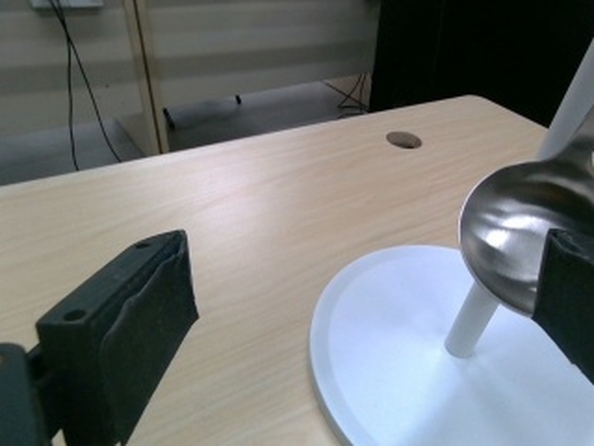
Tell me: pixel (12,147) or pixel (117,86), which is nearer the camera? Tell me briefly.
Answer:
Going with pixel (117,86).
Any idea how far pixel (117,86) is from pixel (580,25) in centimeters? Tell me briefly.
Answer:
~135.8 centimeters
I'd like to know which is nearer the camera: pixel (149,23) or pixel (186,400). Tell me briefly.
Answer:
It looks like pixel (186,400) is nearer.
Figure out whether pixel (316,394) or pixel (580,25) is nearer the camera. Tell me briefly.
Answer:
That's pixel (316,394).
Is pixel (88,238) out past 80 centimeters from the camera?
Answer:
no
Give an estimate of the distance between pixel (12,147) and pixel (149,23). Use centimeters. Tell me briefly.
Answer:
Best guess: 80.4 centimeters.
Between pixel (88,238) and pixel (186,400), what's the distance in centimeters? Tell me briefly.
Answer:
About 18.0 centimeters, straight-line.
